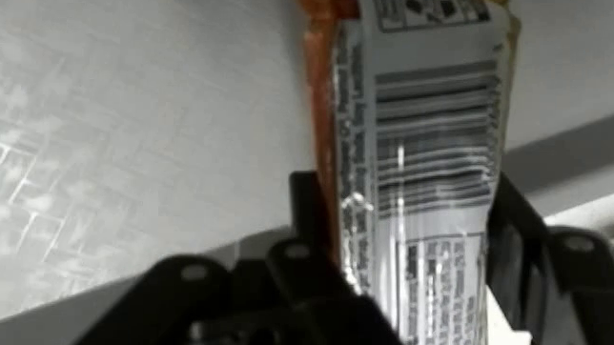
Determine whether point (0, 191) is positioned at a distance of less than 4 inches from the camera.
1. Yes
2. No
2
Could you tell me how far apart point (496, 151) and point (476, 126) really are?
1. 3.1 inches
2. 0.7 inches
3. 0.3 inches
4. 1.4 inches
3
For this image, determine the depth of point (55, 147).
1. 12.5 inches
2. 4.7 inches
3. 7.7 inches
3
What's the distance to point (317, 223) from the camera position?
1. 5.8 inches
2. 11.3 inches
1
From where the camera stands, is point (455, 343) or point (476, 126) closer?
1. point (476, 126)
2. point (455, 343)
1
